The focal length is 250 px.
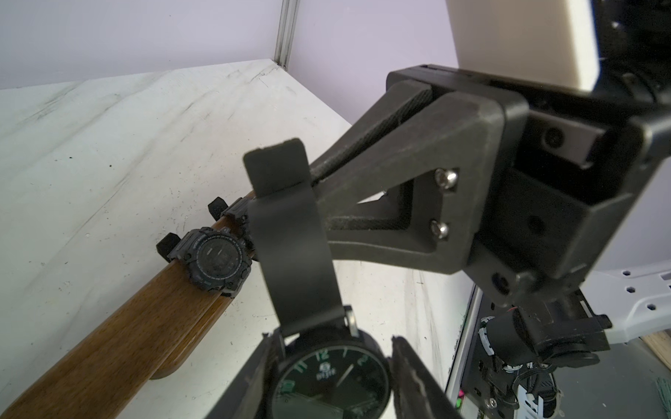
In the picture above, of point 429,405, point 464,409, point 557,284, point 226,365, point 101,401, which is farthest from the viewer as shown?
point 464,409

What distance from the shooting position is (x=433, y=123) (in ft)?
0.261

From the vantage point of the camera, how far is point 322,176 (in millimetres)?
95

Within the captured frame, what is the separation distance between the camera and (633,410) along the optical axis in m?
0.407

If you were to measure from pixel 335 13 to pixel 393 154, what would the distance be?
68.4cm

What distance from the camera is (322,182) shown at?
0.089 meters

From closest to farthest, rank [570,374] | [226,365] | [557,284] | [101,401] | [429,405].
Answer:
1. [429,405]
2. [557,284]
3. [101,401]
4. [226,365]
5. [570,374]

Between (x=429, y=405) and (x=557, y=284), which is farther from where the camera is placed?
(x=557, y=284)

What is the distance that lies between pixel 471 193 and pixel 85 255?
37.4cm

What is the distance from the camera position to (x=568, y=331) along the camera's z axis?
266mm

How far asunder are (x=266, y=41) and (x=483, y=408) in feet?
2.793

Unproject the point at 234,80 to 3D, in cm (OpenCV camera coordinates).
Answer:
(-23.1, -27.5, 57.2)

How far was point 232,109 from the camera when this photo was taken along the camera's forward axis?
1.676ft

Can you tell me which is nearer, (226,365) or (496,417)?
(226,365)

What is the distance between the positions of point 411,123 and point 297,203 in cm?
4.7

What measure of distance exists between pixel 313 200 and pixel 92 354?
20.1cm

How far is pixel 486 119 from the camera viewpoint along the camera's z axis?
0.072 metres

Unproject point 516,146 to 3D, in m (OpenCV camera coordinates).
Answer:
(0.059, -0.019, 0.081)

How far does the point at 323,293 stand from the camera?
0.250 feet

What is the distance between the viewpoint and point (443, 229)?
95mm

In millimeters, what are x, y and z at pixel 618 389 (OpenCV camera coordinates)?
(482, 287, 421)

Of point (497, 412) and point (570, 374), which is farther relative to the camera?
point (570, 374)

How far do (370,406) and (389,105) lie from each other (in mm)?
103
